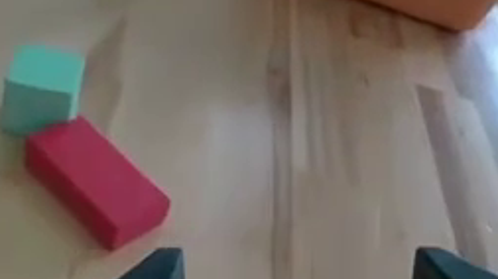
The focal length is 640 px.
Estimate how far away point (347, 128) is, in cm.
36.9
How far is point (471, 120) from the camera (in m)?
0.415
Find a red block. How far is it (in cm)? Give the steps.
Pixel: (87, 173)
Endpoints: (46, 130), (145, 231)
Apparent span = sqrt((145 - 46)**2 + (231 - 130)**2) = 141 px
Physical span ~ 6.2 cm
Depth = focal length * physical span / apparent span = 640 * 6.2 / 141 = 28.1 cm
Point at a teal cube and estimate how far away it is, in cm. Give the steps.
Pixel: (44, 75)
Endpoints: (36, 129), (48, 48)
Apparent span = sqrt((48 - 36)**2 + (129 - 48)**2) = 82 px
Physical span ~ 3.8 cm
Depth = focal length * physical span / apparent span = 640 * 3.8 / 82 = 29.7 cm
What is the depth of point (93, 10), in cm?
37.9
